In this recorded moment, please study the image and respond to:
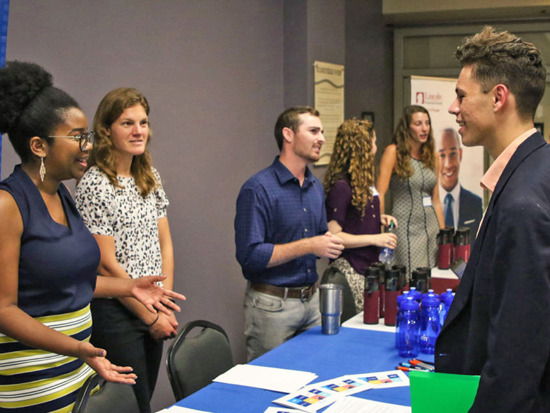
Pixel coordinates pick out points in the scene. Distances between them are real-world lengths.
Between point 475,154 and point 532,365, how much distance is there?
5.65 meters

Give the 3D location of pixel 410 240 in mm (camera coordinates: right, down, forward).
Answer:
(1004, 255, 4499)

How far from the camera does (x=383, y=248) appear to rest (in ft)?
12.0

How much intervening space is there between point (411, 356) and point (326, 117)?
11.5 feet

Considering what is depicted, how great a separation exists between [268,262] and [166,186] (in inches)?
41.4

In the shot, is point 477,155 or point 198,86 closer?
point 198,86

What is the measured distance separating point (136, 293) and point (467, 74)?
1407 mm

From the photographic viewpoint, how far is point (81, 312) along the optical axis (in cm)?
211

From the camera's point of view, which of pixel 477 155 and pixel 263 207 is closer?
pixel 263 207

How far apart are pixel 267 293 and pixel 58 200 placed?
1255 millimetres

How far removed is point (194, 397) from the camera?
193cm

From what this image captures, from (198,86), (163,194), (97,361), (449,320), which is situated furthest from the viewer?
(198,86)

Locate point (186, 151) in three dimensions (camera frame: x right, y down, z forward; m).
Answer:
(-0.57, -0.35, 3.90)

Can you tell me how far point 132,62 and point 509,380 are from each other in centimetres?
279

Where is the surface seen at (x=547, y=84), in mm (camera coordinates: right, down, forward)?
(2983, -1331, 6661)

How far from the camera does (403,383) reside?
2.03m

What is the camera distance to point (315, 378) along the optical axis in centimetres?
208

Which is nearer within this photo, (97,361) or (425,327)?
(97,361)

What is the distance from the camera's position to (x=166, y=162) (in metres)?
3.70

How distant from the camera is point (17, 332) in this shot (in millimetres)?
1870

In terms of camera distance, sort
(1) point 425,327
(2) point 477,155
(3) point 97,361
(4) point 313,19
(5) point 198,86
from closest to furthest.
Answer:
(3) point 97,361, (1) point 425,327, (5) point 198,86, (4) point 313,19, (2) point 477,155

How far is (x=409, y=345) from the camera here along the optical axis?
7.67 ft

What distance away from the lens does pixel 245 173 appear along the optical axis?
466cm
